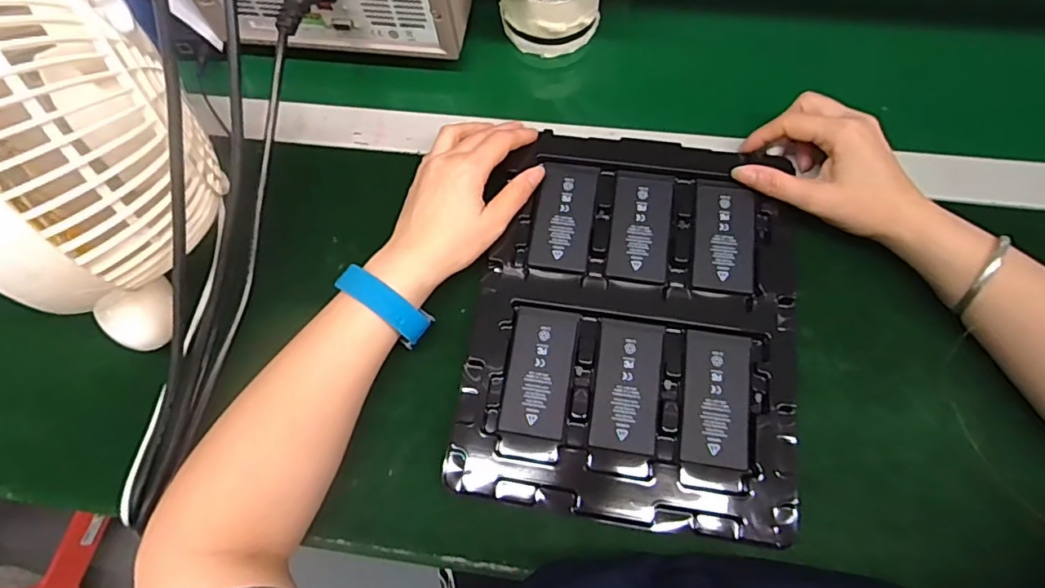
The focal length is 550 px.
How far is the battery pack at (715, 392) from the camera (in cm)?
36.0
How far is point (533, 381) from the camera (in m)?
0.370
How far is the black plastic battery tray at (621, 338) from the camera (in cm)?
38.3
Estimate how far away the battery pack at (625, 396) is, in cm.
36.8
